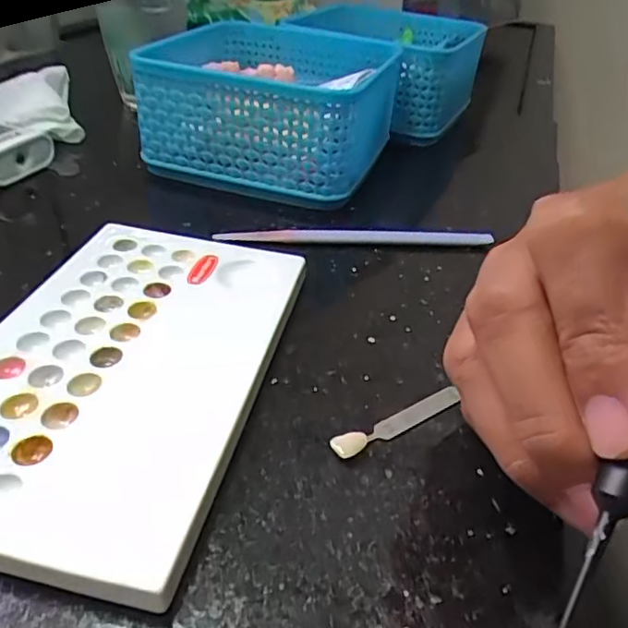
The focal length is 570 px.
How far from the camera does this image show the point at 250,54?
0.404 m

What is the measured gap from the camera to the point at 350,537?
156 millimetres

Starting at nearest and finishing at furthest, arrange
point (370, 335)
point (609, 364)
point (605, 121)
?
point (609, 364) → point (370, 335) → point (605, 121)

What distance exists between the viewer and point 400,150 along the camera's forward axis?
399mm

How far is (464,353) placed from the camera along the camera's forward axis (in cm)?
13.8

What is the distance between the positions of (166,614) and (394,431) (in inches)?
3.43

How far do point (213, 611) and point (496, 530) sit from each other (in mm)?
80

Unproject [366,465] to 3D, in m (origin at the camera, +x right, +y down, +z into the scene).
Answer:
(0.016, 0.047, 0.176)

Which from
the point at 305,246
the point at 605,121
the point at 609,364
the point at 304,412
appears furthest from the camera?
the point at 605,121

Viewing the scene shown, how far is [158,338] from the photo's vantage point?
0.203 m

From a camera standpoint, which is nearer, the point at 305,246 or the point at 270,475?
the point at 270,475

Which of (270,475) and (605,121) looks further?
(605,121)

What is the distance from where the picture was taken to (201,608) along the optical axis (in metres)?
0.138

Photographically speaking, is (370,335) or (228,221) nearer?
(370,335)

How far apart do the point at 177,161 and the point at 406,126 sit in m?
0.163

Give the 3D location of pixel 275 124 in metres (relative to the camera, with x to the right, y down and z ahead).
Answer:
(-0.020, -0.098, 0.293)

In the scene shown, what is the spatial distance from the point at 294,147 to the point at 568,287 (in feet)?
0.688

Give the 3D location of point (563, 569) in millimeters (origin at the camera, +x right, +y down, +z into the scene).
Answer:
(66, 68, 151)

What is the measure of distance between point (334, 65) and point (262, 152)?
0.438 ft

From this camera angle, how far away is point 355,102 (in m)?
0.281

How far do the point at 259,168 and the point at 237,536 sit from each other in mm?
208

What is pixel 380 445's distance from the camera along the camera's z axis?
183mm

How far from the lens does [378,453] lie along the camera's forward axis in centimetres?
18.0
